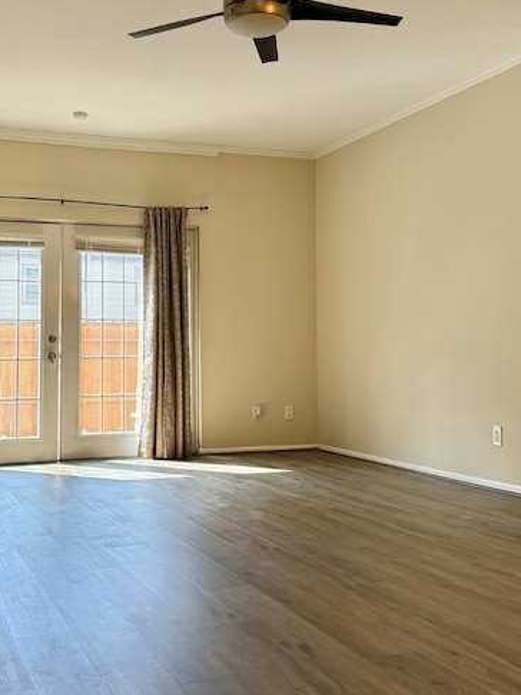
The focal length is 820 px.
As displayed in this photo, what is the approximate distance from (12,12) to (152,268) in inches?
122

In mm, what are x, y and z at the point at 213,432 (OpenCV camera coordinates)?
(-434, 768, 7583)

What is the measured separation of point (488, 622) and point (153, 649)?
45.2 inches

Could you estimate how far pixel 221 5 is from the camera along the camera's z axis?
4.32m

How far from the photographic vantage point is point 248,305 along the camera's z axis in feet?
25.3

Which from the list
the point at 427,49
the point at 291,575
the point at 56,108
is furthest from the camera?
the point at 56,108

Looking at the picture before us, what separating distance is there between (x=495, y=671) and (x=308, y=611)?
0.73 meters

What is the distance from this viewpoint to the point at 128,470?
6.45 metres

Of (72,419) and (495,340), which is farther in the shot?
(72,419)

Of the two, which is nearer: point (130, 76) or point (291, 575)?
point (291, 575)

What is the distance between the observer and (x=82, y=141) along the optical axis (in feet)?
23.1

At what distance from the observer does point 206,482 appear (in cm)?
593

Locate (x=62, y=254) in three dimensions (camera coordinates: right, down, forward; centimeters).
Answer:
(-172, -81, 700)

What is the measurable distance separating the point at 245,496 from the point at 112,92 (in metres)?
3.00

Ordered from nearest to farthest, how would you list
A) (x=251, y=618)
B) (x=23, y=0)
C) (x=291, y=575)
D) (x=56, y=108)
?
(x=251, y=618), (x=291, y=575), (x=23, y=0), (x=56, y=108)

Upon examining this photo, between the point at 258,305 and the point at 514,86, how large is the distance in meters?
3.18

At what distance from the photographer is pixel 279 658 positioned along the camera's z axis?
255 cm

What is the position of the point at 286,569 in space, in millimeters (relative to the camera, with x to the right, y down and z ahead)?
(107, 936, 3561)

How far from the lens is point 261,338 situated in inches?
306

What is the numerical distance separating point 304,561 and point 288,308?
439cm

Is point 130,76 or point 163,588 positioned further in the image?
point 130,76

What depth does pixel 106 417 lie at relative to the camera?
722 centimetres

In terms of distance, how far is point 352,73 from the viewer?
18.3 feet
